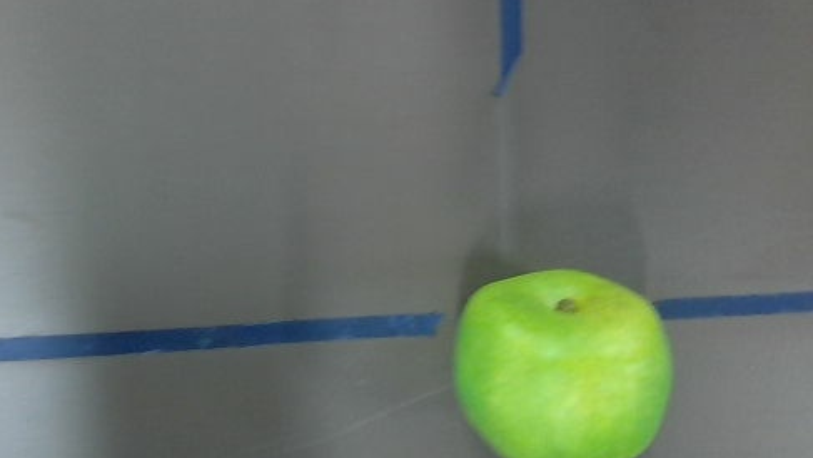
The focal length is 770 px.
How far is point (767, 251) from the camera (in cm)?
35.9
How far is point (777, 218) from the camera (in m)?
0.358
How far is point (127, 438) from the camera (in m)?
0.331
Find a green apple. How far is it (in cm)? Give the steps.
Location: (561, 348)
Edge pixels: (454, 374), (670, 374)
Apparent size = 670 - 454 = 216 px
Real size ~ 7.9 cm
Distance = focal length * real size / apparent size = 770 * 7.9 / 216 = 28.2 cm
